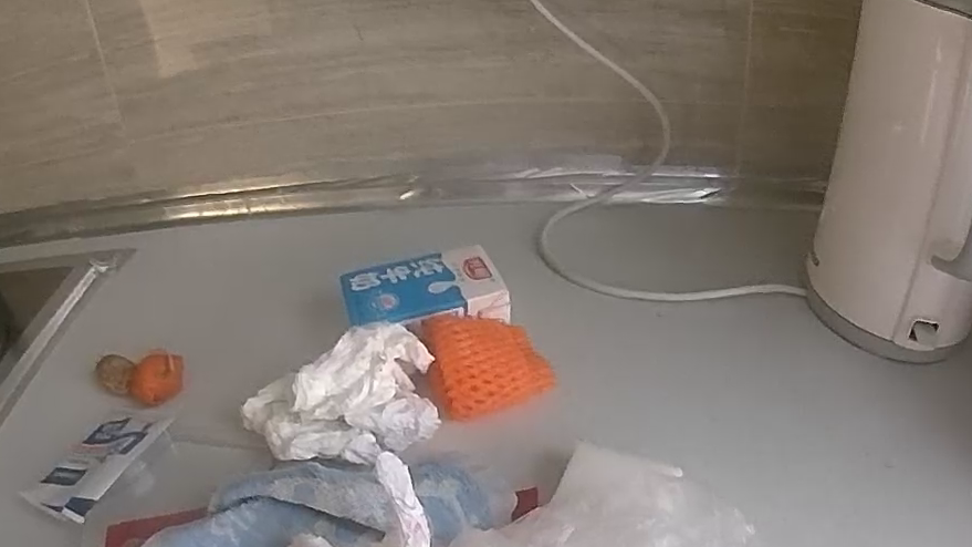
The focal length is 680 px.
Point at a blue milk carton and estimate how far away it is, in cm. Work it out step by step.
Position in the image: (421, 288)
Edge pixels: (340, 290), (504, 282)
Size in pixels = √((504 - 340)² + (290 - 282)²) = 164 px
Real size ≈ 11.2 cm
Depth = focal length · real size / size in pixels = 680 · 11.2 / 164 = 46.4 cm
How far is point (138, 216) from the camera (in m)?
0.660
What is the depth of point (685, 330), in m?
0.463
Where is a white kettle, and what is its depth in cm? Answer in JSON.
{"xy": [925, 166], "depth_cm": 32.9}
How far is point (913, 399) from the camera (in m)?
0.389
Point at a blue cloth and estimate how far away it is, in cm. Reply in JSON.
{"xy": [322, 520], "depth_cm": 32.2}
